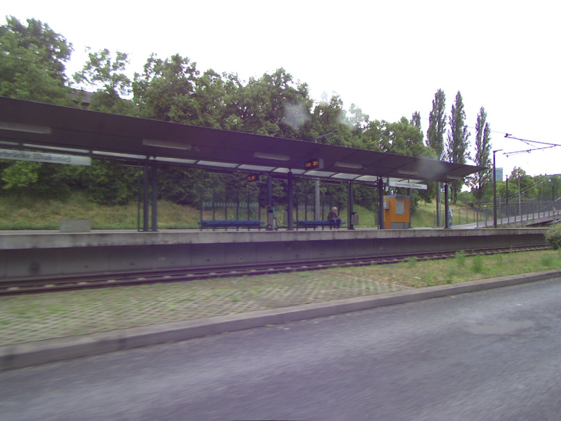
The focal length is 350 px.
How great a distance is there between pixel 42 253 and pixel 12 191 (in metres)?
22.9

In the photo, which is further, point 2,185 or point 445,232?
point 2,185

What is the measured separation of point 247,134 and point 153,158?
3899 millimetres

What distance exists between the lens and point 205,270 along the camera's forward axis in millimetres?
9860

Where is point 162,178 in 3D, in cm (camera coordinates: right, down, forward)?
(-1162, -307, 3368)

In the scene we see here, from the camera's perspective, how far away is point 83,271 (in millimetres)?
9379

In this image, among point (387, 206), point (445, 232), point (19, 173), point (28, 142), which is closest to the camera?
point (28, 142)

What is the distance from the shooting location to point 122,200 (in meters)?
31.2

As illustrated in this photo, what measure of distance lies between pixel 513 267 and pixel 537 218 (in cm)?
2675

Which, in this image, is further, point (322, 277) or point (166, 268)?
point (166, 268)

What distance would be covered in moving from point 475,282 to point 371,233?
287 inches

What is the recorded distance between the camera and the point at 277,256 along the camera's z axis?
1285 centimetres

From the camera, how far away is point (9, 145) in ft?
35.4

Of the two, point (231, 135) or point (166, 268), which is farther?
point (231, 135)

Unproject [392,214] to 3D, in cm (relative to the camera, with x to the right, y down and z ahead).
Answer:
(659, 25, 2065)

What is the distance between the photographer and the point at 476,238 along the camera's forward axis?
20.6 m

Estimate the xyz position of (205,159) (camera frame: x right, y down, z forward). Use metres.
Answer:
(-2.94, -1.92, 13.48)

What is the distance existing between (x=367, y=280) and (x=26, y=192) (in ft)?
98.7

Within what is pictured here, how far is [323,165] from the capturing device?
16344mm

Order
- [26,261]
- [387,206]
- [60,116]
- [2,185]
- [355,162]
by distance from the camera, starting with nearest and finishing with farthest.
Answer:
[26,261] < [60,116] < [355,162] < [387,206] < [2,185]

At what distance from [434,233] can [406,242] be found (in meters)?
1.47

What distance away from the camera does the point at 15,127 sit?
896cm

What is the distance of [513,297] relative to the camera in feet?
21.8
